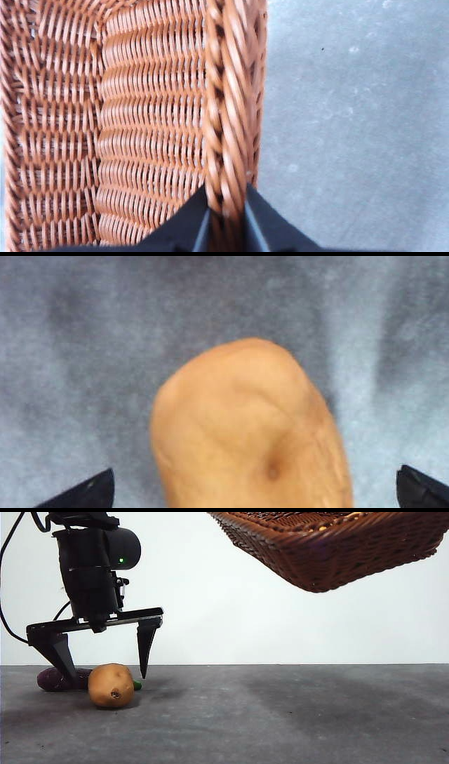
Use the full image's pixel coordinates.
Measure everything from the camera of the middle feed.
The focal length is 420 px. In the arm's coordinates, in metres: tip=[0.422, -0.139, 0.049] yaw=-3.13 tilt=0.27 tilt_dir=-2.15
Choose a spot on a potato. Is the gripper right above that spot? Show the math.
Potato: at (257, 474)
Spot straight below the gripper: (257, 481)
Offset right in the image ~ -0.003 m
Offset up in the image ~ 0.009 m
Image right, in the arm's axes = (cos(yaw), sin(yaw)) = (cos(-3.13), sin(-3.13)) = (-1.000, -0.012)
Image up, in the arm's axes = (-sin(yaw), cos(yaw)) = (0.012, -1.000)
Move = offset right * image right + offset up * image up = -0.003 * (-1.000, -0.012) + 0.009 * (0.012, -1.000) = (0.003, -0.009) m
Target = tip + move = (0.422, -0.139) + (0.003, -0.009) = (0.425, -0.148) m
Distance to move = sqrt(0.003**2 + (-0.009)**2) = 0.009 m
Lined up (within 0.02 m)? 0.009 < 0.02, so yes
